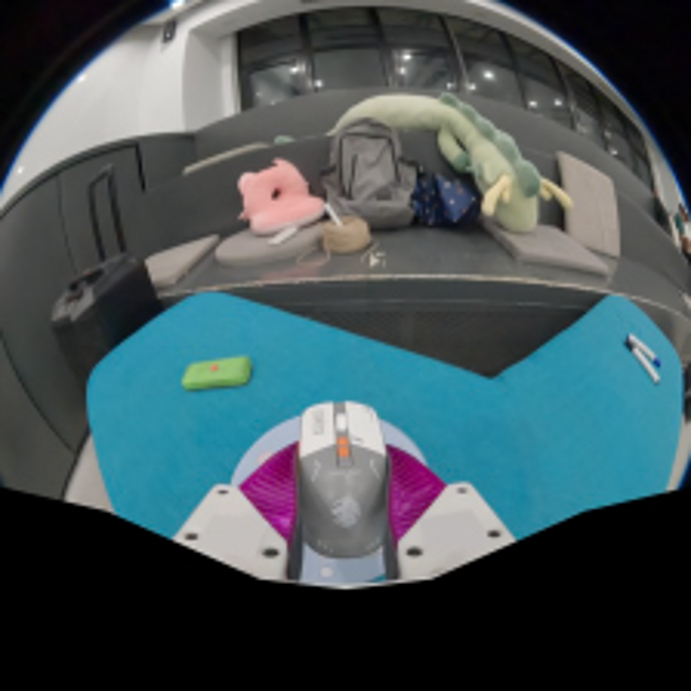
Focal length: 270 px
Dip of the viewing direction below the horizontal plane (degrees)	38
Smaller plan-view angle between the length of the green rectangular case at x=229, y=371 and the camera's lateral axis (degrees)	6
